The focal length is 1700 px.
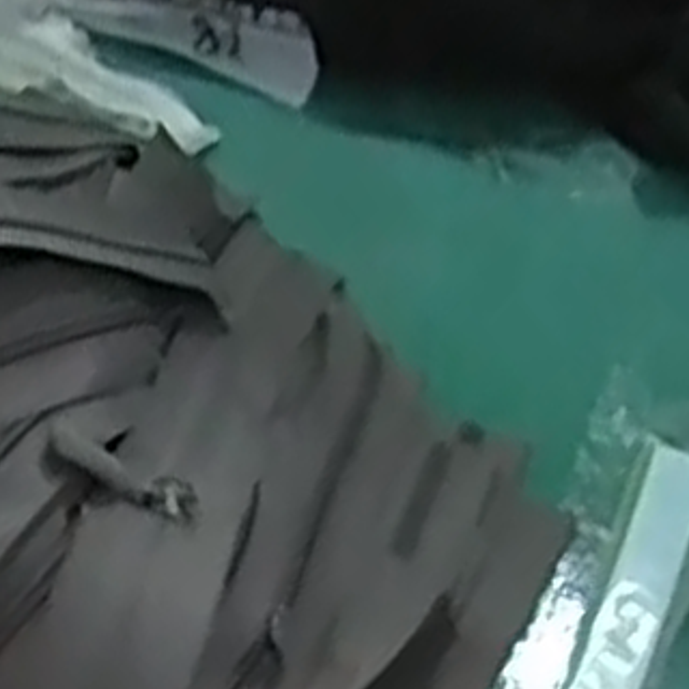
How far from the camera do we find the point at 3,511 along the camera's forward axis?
40.1cm

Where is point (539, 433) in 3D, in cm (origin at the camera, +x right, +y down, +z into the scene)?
(6.5, 3.0, 57.4)

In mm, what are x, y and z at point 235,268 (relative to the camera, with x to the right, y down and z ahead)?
(-36, -25, 570)

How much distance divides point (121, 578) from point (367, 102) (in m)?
0.327

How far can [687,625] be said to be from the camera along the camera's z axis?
511 mm

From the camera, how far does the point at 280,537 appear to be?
482mm

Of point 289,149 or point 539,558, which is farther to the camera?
point 289,149

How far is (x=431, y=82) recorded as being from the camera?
27.97 inches

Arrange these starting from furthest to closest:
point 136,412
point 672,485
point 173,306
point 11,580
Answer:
point 672,485, point 173,306, point 136,412, point 11,580

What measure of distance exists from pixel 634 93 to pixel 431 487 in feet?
0.761

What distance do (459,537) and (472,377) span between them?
3.28 inches

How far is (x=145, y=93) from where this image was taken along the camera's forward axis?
67.5 centimetres

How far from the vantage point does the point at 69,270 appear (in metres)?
0.471

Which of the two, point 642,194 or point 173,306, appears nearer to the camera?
point 173,306

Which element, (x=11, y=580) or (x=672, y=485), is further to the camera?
(x=672, y=485)

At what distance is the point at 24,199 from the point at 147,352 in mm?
55

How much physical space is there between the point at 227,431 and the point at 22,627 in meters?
0.105

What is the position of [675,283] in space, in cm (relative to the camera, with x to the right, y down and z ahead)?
(11.8, -2.1, 62.1)

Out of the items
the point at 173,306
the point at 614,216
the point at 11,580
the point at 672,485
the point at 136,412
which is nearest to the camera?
the point at 11,580

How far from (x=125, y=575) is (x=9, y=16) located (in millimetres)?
353

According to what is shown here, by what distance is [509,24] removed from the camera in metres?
0.704

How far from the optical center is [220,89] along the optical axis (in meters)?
0.698
